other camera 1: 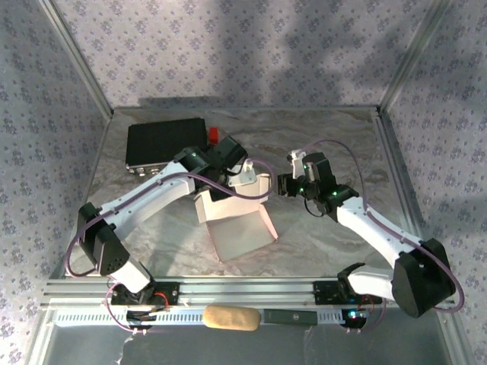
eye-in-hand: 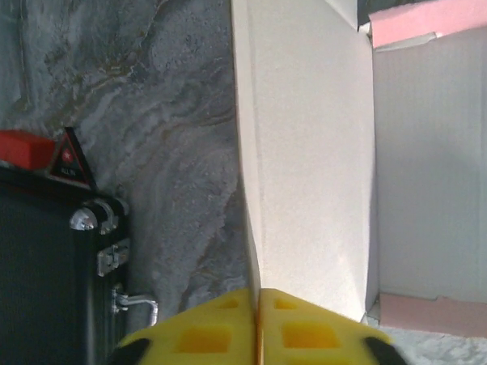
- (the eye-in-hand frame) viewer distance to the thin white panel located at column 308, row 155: 153 mm
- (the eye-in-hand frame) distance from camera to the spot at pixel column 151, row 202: 325 mm
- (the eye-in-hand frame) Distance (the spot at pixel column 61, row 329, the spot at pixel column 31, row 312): 40 mm
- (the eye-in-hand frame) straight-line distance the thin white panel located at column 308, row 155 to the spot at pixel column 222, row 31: 163 mm
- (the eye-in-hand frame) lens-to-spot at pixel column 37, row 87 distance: 350 mm
